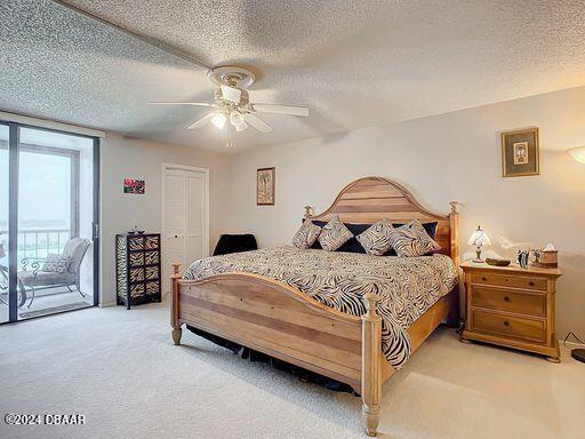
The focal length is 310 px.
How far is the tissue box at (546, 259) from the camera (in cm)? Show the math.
Opposite edges: (533, 259), (558, 259)
Real size ≈ 22.2 cm
Size in the image = 558 - 533 = 25 px
Depth = focal length * real size / size in the image = 310 * 22.2 / 25 = 275.3 cm
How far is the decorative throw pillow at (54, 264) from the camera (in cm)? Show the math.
Opposite edges: (43, 262), (70, 263)
Real size ≈ 33.5 cm
Size in the image = sqrt((70 - 43)^2 + (263 - 262)^2) = 27 px
Depth = focal length * real size / size in the image = 310 * 33.5 / 27 = 384.6 cm
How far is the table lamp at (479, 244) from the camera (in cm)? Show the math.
Opposite edges: (485, 232), (473, 261)
Real size ≈ 31.8 cm
Size in the image = sqrt((485 - 473)^2 + (261 - 232)^2) = 31 px
Depth = focal length * real size / size in the image = 310 * 31.8 / 31 = 318.0 cm
